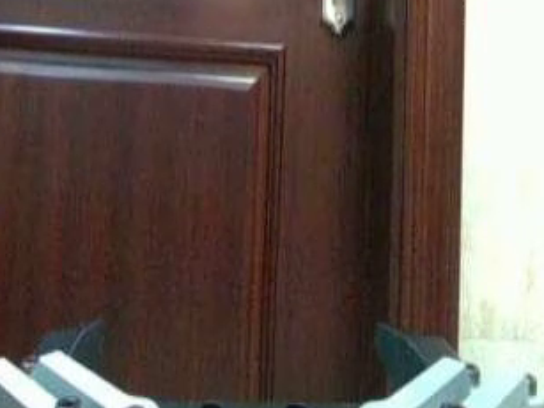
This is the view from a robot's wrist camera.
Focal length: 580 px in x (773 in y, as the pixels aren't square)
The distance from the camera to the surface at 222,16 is 30 in.
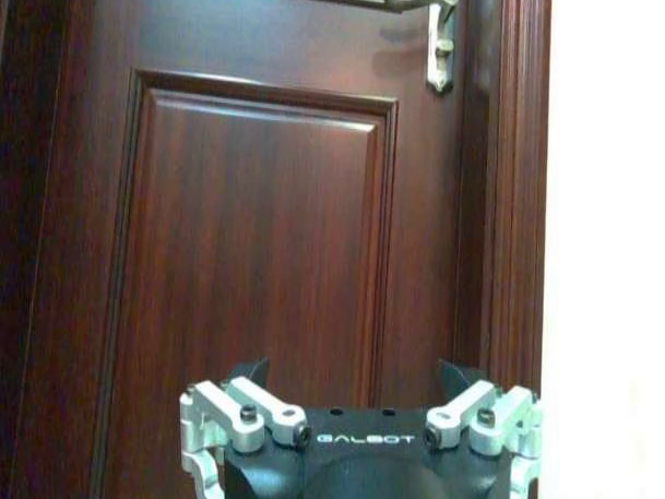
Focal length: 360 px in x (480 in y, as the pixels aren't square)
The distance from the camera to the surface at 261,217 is 23 in.
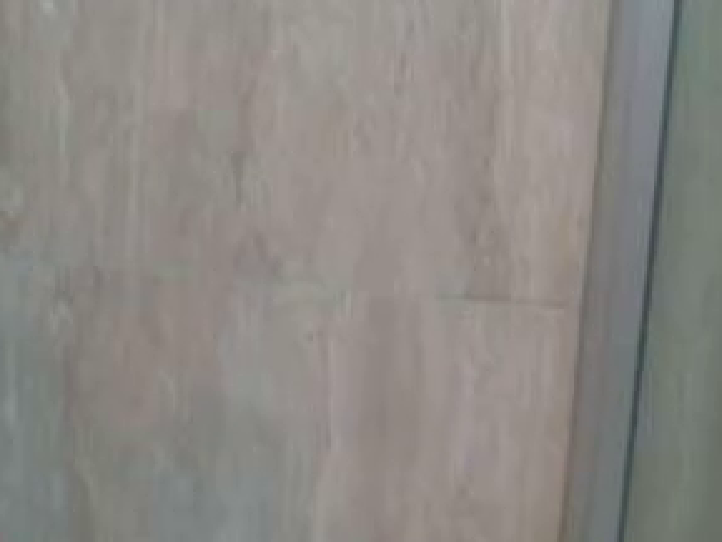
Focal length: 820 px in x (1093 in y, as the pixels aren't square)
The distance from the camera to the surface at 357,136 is 21 in.
